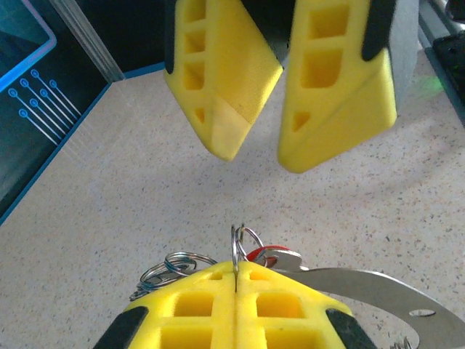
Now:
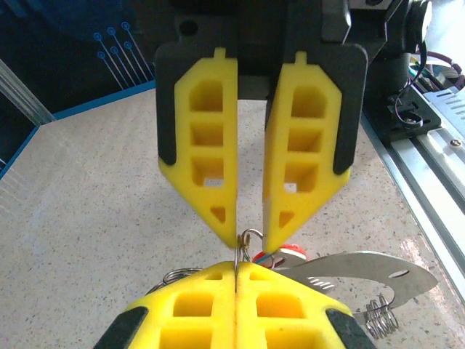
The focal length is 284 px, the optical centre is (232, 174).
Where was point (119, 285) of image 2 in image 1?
[179, 237]
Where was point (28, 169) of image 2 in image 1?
[100, 122]
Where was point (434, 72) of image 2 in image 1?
out of view
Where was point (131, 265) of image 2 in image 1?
[191, 221]
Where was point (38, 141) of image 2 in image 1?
[110, 97]
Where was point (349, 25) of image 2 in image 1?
moved
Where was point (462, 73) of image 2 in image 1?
out of view
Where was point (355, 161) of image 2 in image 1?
[442, 147]
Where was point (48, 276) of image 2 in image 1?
[114, 219]
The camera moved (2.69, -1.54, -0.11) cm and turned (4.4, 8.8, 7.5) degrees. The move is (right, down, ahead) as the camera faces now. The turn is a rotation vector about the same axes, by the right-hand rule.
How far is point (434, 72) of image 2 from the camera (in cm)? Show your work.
Match in image 1: out of view, so can't triangulate
Estimated depth ≈ 39.8 cm
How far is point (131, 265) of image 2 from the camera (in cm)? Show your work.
Match in image 1: (191, 221)
Lens distortion: small
Without the rotation = (191, 221) rotated by (-4.4, -8.8, -7.5) degrees = (153, 254)
Disparity in x = 153 − 131 = 22 px
Pixels from centre = 153 − 232 = -79 px
Depth = (focal length × move right − pixels from centre × move ahead) ÷ disparity = (284 × 2.69 − (-79) × (-0.11)) ÷ 22 = (763.96 − 8.69) ÷ 22 = 755.27 ÷ 22 = 34.3 cm
